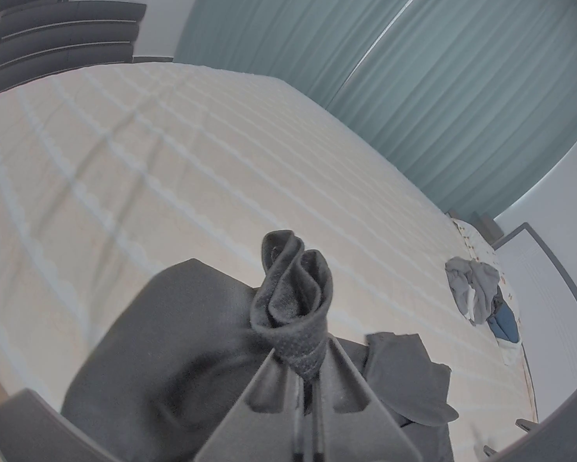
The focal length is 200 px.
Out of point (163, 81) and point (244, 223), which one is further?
point (163, 81)

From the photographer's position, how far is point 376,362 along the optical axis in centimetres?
20.6

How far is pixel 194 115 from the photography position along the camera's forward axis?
1.163 feet

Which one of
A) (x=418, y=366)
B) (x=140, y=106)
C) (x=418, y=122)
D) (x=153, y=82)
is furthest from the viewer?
(x=418, y=122)

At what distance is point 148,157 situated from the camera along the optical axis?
0.781 ft

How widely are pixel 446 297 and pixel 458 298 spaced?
0.057 m

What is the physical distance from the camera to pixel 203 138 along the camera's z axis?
12.74 inches

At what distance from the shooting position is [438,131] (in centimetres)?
114.9

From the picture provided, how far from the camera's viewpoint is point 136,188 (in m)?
0.205

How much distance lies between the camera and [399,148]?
134.3 centimetres

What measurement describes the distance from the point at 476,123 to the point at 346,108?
985 millimetres

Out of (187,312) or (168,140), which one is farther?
(168,140)

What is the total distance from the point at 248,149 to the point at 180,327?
13.01 inches

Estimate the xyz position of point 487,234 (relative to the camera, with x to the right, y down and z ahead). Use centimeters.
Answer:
(158.4, 3.3, 117.3)

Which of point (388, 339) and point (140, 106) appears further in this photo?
point (140, 106)

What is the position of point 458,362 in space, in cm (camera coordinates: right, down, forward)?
(35.6, 28.4, 29.4)

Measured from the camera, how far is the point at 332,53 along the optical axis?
3.747 feet

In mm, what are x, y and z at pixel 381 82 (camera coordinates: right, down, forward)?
(633, -1046, 1132)

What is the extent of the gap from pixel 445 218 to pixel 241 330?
142.1 cm

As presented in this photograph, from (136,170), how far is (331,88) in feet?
5.052

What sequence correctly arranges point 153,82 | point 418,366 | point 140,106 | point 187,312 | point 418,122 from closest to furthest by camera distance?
point 187,312 < point 418,366 < point 140,106 < point 153,82 < point 418,122

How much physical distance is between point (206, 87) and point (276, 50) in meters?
1.276

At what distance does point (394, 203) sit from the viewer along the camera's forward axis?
641 millimetres
